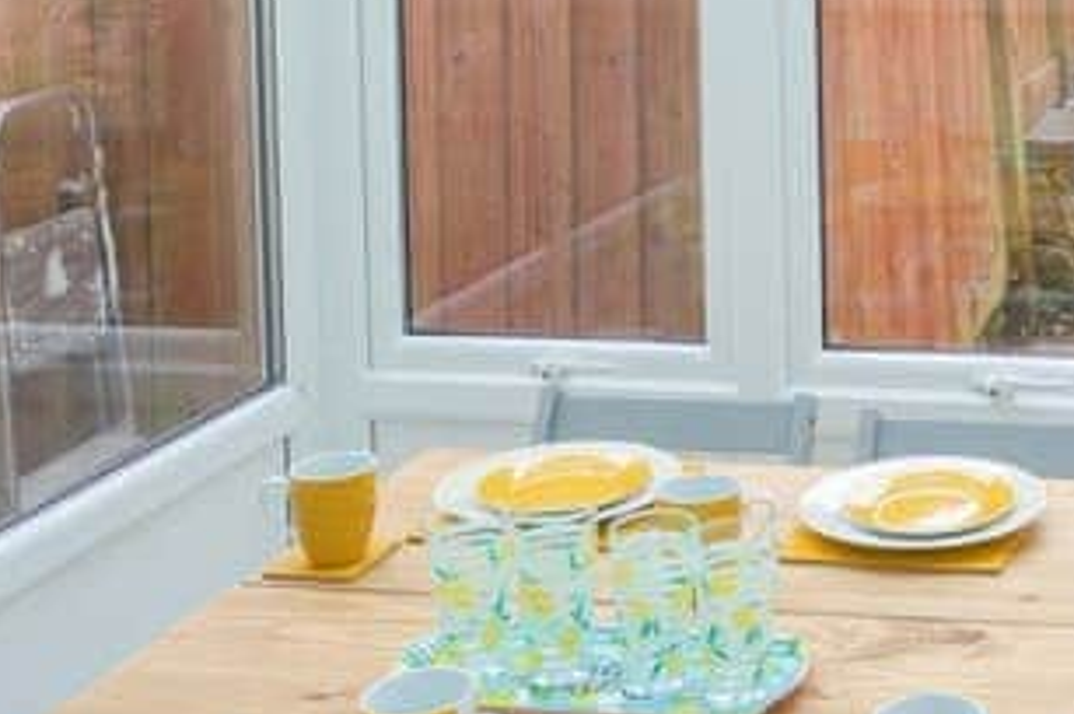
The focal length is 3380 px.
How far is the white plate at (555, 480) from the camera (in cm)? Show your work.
Edges: (437, 483), (678, 469)
True span: about 26.5 cm
Apparent span = sqrt((678 - 437)^2 + (483 - 469)^2) = 241 px
Depth = focal length * true span / apparent span = 3380 * 26.5 / 241 = 371.7 cm
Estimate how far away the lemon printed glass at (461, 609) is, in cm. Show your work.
Edges: (477, 518), (482, 681)
True span: about 14.9 cm
Apparent span = sqrt((482 - 477)^2 + (681 - 518)^2) = 163 px
Depth = focal length * true span / apparent span = 3380 * 14.9 / 163 = 309.0 cm
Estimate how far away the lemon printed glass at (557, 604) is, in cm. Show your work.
Edges: (555, 519), (546, 689)
True span: about 15.4 cm
Apparent span = sqrt((555 - 546)^2 + (689 - 519)^2) = 170 px
Depth = focal length * true span / apparent span = 3380 * 15.4 / 170 = 306.2 cm
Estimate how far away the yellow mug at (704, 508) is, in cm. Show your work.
Edges: (654, 502), (744, 502)
True span: about 8.8 cm
Apparent span = 744 - 654 = 90 px
Depth = focal length * true span / apparent span = 3380 * 8.8 / 90 = 330.5 cm
